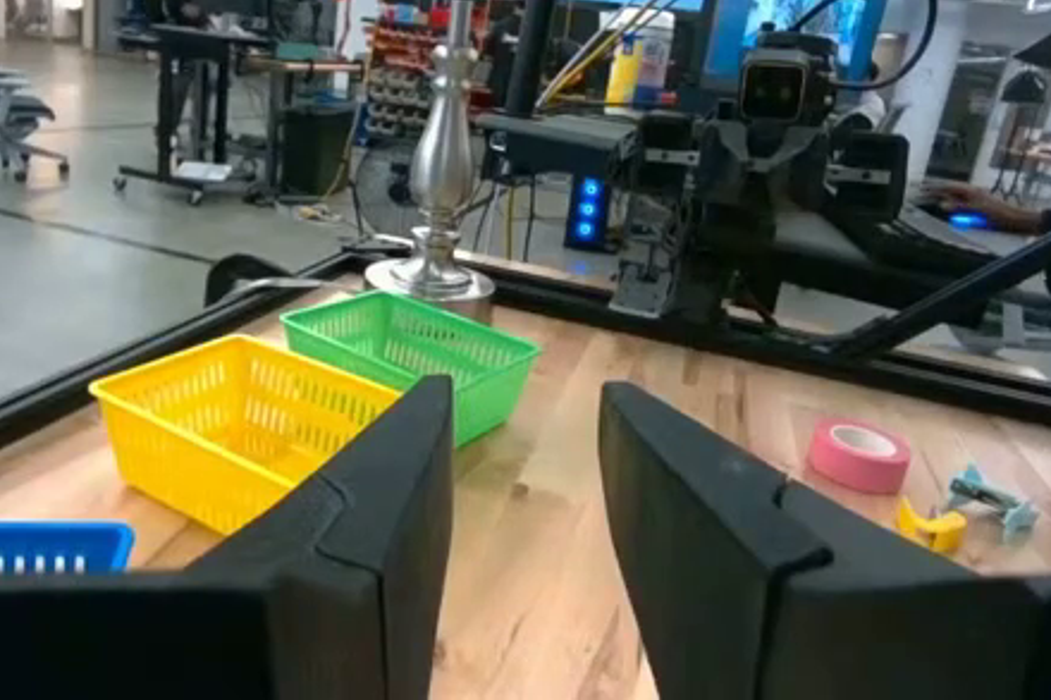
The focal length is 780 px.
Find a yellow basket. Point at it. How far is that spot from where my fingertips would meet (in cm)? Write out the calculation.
Where the fingertips would meet: at (529, 416), depth: about 11.0 cm
Yellow basket: at (230, 416), depth: about 50.6 cm
Ahead = object depth - fingertip depth = 50.6 - 11.0 = 39.6 cm
Right of the fingertips: about -15.9 cm
Down from the fingertips: about 7.0 cm
Distance = sqrt(ahead^2 + right^2 + down^2) = sqrt(39.6^2 + (-15.9)^2 + 7.0^2) = 43.2 cm
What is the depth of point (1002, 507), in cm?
52.4
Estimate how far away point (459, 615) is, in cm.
37.9
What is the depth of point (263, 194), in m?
3.963
